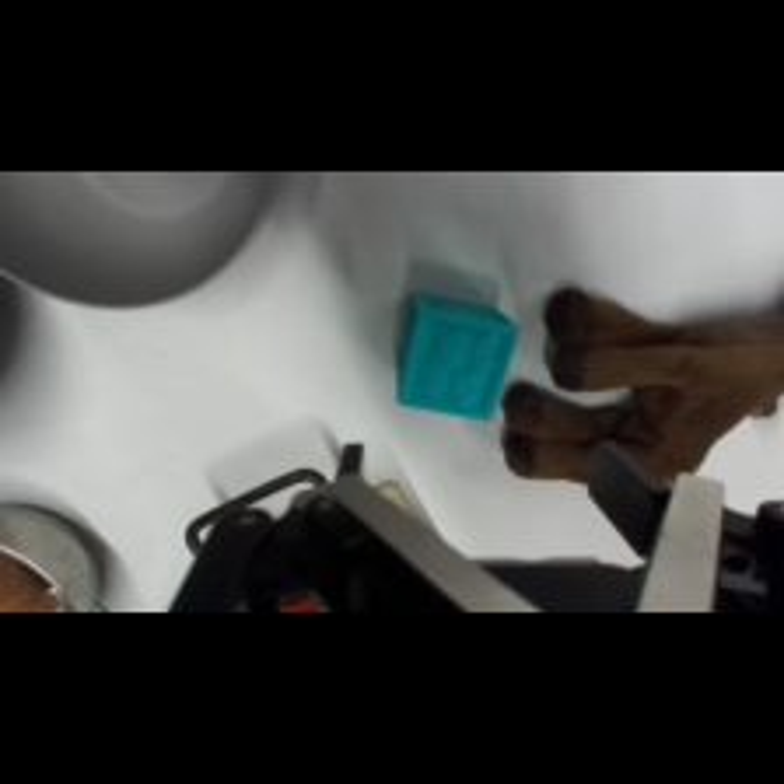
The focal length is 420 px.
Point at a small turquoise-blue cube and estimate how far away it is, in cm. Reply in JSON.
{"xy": [460, 355], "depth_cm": 22.8}
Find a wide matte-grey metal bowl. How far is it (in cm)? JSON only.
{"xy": [99, 239], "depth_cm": 23.8}
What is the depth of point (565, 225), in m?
0.250
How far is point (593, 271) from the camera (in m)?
0.259
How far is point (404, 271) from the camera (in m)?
0.259
